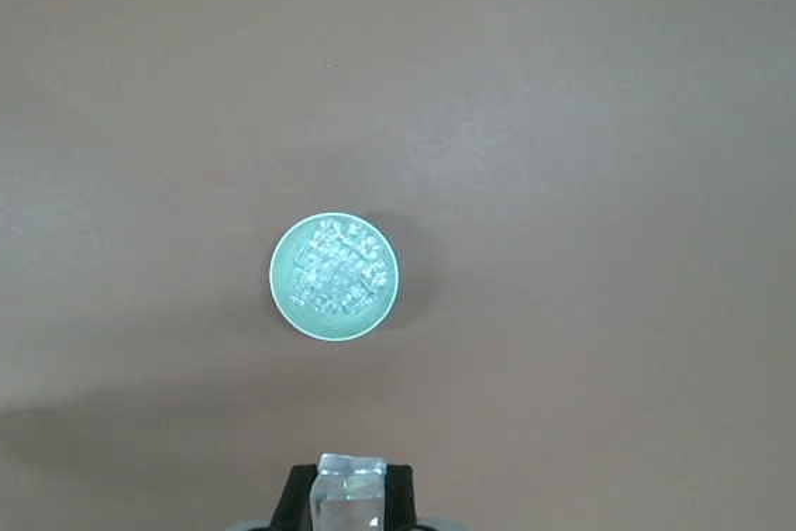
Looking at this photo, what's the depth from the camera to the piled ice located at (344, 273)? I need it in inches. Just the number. 23.3
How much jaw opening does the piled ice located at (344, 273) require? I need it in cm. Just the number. 10.0
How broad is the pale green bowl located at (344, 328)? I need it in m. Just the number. 0.135
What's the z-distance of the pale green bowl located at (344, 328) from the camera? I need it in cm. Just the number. 59.1
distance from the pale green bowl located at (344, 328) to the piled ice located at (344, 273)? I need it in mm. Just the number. 59
